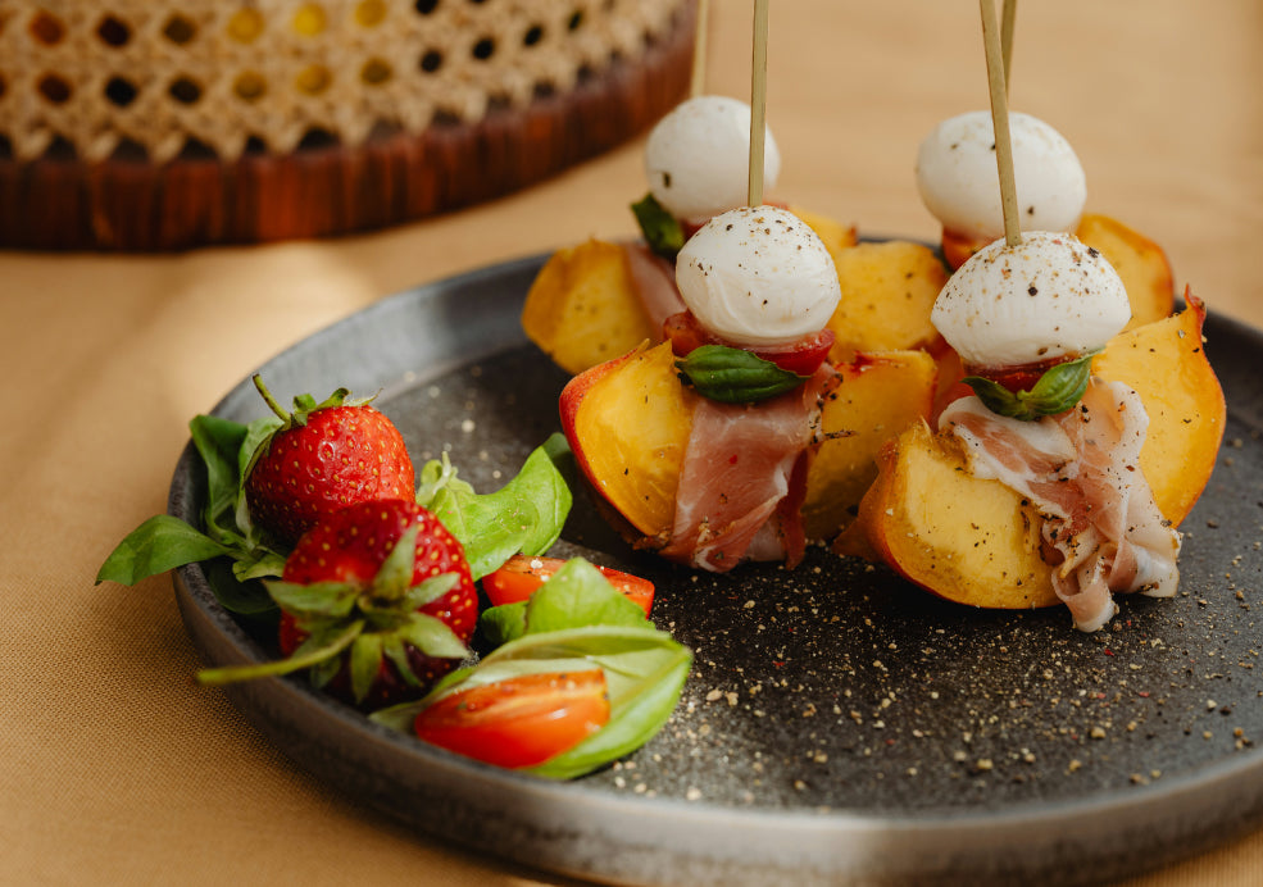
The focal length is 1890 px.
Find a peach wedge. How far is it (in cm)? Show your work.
Pixel: (996, 518)
Edges: (843, 553), (1216, 380)
Apparent size = √((1216 − 843)² + (553 − 380)²) = 411 px
True size ≈ 6.5 cm
Distance from the camera = focal length × true size ÷ apparent size = 1890 × 6.5 ÷ 411 = 29.9 cm
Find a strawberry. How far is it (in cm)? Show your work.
Pixel: (371, 604)
Edges: (212, 683), (460, 547)
Apparent size = √((460 − 212)² + (683 − 547)²) = 283 px
True size ≈ 4.0 cm
Distance from the camera = focal length × true size ÷ apparent size = 1890 × 4.0 ÷ 283 = 26.7 cm
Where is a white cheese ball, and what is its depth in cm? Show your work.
Pixel: (1032, 303)
Edges: (930, 318), (1125, 290)
Apparent size = √((1125 − 930)² + (318 − 290)²) = 197 px
True size ≈ 3.0 cm
Distance from the camera = focal length × true size ÷ apparent size = 1890 × 3.0 ÷ 197 = 28.8 cm
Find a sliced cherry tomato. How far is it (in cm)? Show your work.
Pixel: (519, 717)
Edges: (417, 735), (607, 704)
Apparent size = √((607 − 417)² + (735 − 704)²) = 193 px
True size ≈ 2.7 cm
Distance from the camera = focal length × true size ÷ apparent size = 1890 × 2.7 ÷ 193 = 26.4 cm
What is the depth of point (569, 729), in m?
0.263
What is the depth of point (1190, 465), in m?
0.310
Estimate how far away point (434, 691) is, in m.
0.269
